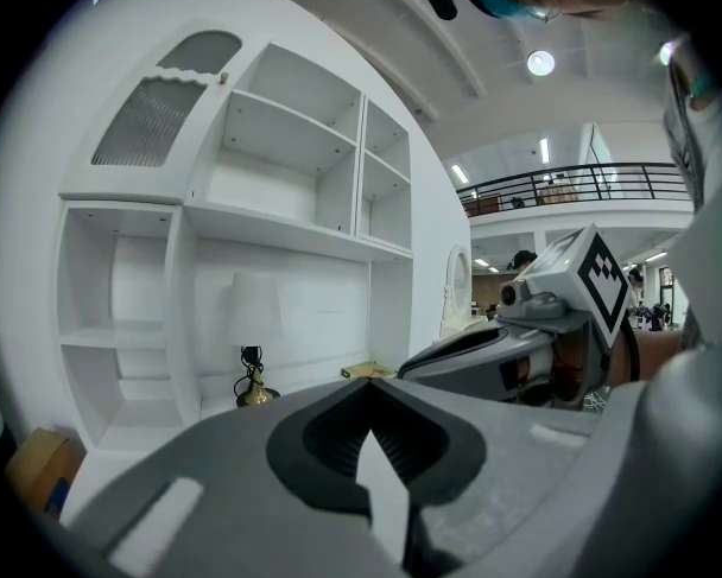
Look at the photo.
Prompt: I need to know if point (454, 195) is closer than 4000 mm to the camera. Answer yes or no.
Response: yes

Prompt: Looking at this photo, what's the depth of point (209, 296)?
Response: Point (209, 296) has a depth from the camera of 446 mm.

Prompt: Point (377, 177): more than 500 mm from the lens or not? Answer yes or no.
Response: yes

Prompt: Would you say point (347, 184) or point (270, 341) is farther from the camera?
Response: Of point (347, 184) and point (270, 341), the more remote from the camera is point (347, 184).

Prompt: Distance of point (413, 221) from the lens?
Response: In camera coordinates, point (413, 221) has a depth of 673 mm.

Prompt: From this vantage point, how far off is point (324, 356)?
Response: Point (324, 356) appears at a camera distance of 702 mm.

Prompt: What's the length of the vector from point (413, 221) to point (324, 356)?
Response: The estimated distance from point (324, 356) to point (413, 221) is 657 mm.

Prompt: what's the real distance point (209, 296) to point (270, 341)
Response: A string stretched from point (209, 296) to point (270, 341) would measure 257 mm.

